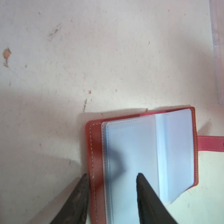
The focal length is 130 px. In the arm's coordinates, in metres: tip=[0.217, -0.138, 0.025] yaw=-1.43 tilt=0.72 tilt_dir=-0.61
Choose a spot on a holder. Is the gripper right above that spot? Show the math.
Holder: at (174, 145)
Going straight down, the gripper lands at: (107, 178)
Error right in the image ≈ 0.086 m
Error up in the image ≈ 0.014 m
Image right, in the arm's axes = (cos(yaw), sin(yaw)) = (cos(-1.43), sin(-1.43)) = (0.140, -0.990)
Image up, in the arm's axes = (-sin(yaw), cos(yaw)) = (0.990, 0.140)
Move = error right × image right + error up × image up = 0.086 × (0.140, -0.990) + 0.014 × (0.990, 0.140) = (0.026, -0.083) m
New position = tip + move = (0.217, -0.138) + (0.026, -0.083) = (0.243, -0.221) m
Distance to move = √(0.026² + (-0.083)²) = 0.087 m
Lined up (within 0.02 m)? 0.087 ≥ 0.02, so no
